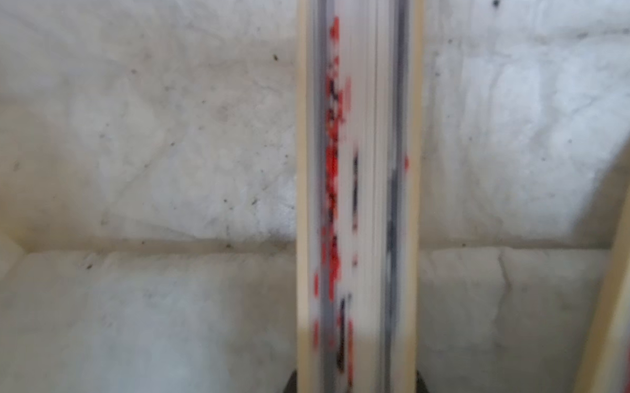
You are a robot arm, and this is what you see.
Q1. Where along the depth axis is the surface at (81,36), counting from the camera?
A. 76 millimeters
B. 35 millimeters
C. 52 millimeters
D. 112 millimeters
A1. D

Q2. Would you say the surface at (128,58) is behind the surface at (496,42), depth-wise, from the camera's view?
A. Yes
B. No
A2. A

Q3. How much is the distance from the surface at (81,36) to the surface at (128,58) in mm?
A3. 14 millimeters

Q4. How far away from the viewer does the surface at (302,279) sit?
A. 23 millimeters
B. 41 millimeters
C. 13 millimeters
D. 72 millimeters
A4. D

